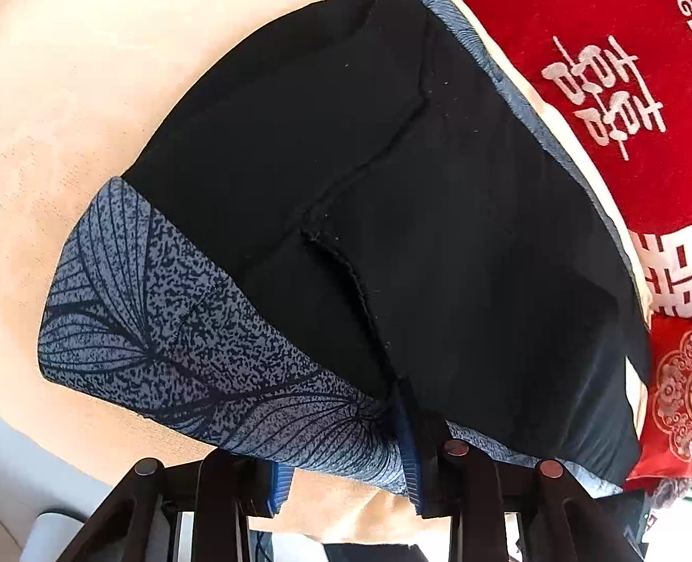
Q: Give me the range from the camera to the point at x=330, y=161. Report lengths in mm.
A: Estimated at 134 mm.
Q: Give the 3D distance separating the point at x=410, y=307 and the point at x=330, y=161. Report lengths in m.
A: I'd say 0.077 m.
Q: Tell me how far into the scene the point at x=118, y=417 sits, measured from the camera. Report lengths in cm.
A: Somewhere near 10.5 cm.
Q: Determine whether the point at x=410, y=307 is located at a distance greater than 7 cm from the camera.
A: Yes.
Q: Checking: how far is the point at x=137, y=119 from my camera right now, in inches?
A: The point at x=137, y=119 sits about 4.4 in away.
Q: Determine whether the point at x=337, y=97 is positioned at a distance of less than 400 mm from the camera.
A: Yes.
